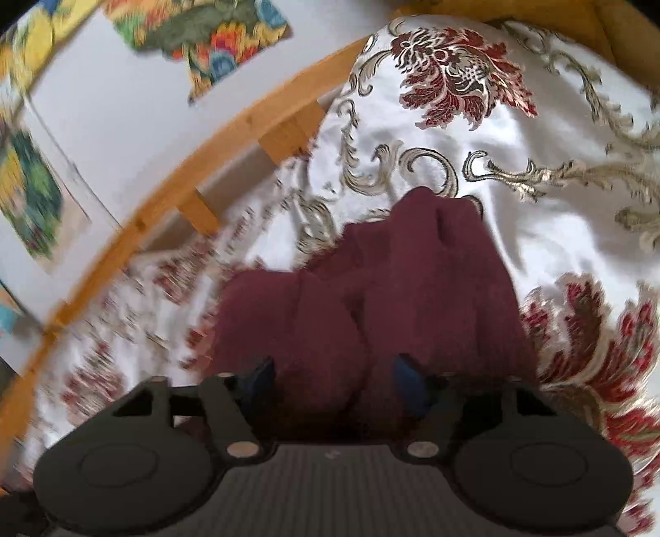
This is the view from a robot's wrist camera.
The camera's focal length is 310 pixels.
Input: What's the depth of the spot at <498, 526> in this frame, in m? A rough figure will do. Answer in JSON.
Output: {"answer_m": 0.03}
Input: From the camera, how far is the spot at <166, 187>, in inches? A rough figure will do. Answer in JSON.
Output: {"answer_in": 19}
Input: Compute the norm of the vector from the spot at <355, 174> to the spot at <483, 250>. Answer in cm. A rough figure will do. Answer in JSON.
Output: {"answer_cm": 20}
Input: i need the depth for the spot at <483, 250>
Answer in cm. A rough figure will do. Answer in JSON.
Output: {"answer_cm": 15}
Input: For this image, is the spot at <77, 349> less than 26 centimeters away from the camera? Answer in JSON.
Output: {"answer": false}
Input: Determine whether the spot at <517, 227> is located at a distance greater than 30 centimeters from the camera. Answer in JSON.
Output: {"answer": false}
